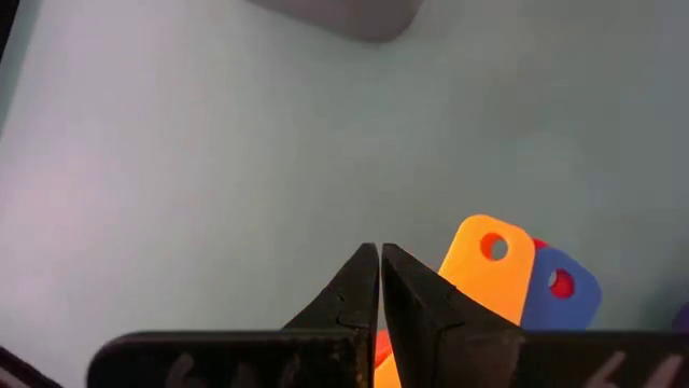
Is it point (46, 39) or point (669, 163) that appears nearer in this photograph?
point (669, 163)

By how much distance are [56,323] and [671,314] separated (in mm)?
369

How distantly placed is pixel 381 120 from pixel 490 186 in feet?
0.225

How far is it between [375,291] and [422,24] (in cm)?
16.7

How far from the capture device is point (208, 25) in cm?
21.8

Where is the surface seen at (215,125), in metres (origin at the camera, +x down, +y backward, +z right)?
(-0.045, -0.217, -0.082)

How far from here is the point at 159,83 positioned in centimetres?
22.6

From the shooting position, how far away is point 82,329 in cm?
23.8

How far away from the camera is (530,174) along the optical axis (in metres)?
0.179

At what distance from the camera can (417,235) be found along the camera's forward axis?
19.1 cm

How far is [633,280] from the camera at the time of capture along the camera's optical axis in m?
0.169

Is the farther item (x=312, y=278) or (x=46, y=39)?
(x=46, y=39)

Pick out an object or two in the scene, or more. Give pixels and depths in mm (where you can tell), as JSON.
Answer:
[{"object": "orange handle", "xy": [489, 264]}, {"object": "blue handle", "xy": [560, 291], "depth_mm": 123}]

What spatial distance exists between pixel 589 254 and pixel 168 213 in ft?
0.796

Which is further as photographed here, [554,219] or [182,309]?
[182,309]

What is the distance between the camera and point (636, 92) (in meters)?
0.168

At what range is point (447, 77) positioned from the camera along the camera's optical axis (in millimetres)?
188

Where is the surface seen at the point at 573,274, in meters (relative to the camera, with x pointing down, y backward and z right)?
(0.027, -0.122, 0.080)
